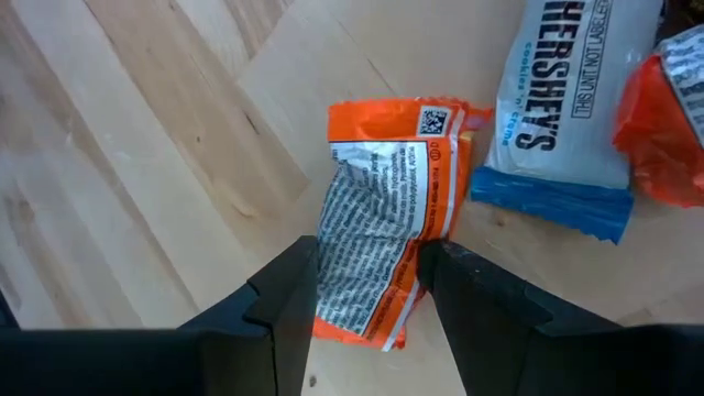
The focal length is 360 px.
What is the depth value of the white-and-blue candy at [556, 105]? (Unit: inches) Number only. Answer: 2.6
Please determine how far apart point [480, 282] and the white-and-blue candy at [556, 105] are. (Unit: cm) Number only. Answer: 3.8
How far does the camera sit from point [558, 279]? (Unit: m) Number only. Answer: 0.083
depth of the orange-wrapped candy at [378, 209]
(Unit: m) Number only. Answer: 0.091
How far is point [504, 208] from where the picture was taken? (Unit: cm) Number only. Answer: 8.5
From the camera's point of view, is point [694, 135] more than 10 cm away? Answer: Nope.
